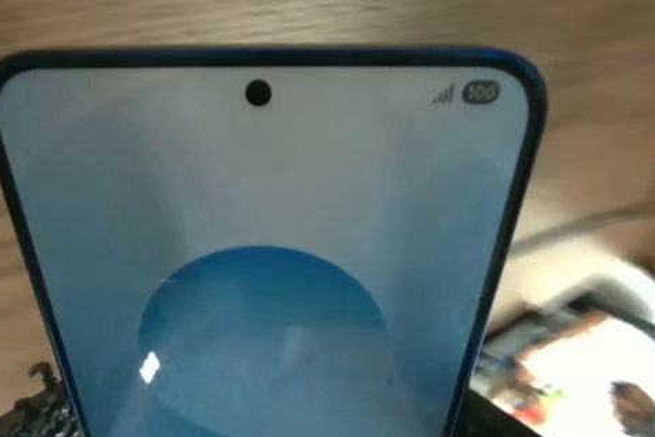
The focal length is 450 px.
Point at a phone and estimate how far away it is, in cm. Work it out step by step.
Position in the image: (264, 194)
Edge pixels: (29, 273), (499, 273)
Span in the image = 499 - 29 = 470 px
True span ≈ 7.7 cm
Depth = focal length * true span / span in the image = 450 * 7.7 / 470 = 7.4 cm
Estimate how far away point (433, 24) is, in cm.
13.9
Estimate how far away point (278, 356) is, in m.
0.081
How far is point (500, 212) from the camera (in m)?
0.068
